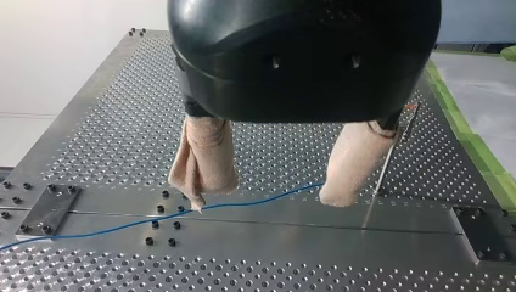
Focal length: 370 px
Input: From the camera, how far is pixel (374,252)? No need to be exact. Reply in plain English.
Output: Depth: 0.51 m.
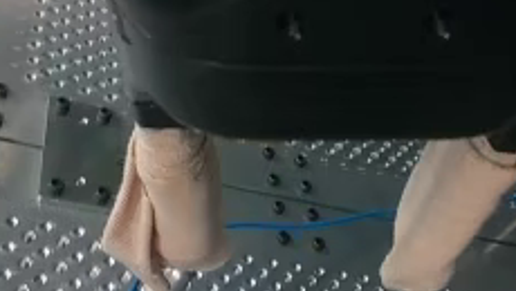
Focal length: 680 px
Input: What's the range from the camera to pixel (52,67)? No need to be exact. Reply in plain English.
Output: Roughly 0.54 m from the viewpoint.
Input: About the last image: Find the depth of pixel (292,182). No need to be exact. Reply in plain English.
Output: 0.56 m.
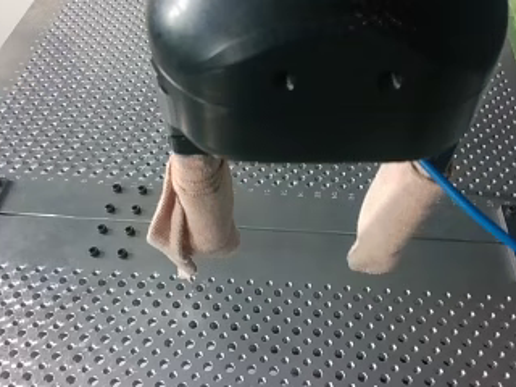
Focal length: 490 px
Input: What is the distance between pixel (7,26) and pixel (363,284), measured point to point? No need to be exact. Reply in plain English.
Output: About 1.71 m, straight-line.
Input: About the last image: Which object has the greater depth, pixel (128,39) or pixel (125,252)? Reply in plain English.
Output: Pixel (128,39) is farther.
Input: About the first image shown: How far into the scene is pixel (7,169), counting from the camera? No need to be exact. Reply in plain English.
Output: Looks like 0.64 m.
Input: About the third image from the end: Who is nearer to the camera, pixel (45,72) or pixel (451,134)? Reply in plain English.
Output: Going with pixel (451,134).
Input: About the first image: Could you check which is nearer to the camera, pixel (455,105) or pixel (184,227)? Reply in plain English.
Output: Pixel (184,227), by the look of it.
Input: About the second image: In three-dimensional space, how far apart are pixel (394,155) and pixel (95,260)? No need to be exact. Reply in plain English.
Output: The distance is about 0.33 m.
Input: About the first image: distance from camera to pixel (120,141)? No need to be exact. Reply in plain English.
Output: About 0.67 m from the camera.
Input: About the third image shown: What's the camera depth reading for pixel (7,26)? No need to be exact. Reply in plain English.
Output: That's 1.73 m.
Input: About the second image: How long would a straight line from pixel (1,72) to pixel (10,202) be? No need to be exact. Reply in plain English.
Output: Approximately 0.12 m.
